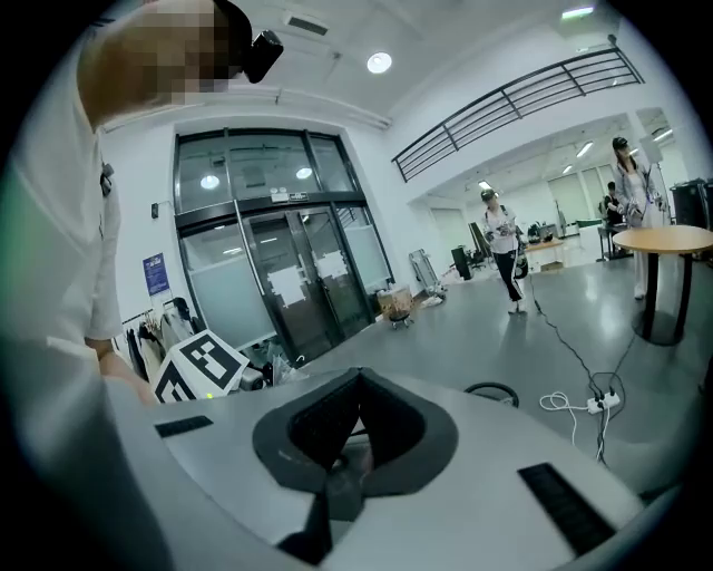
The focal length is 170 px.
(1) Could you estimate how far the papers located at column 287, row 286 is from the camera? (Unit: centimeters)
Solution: I'd estimate 244.4 centimeters.
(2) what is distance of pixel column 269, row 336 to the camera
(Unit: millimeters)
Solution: Approximately 2231 millimeters.
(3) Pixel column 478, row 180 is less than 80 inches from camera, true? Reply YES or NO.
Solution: NO.
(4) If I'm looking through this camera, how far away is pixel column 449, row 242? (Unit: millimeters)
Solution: Approximately 5465 millimeters.
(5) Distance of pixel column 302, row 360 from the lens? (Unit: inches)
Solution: 91.9 inches or so.
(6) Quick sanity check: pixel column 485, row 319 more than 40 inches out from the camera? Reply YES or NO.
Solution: YES.
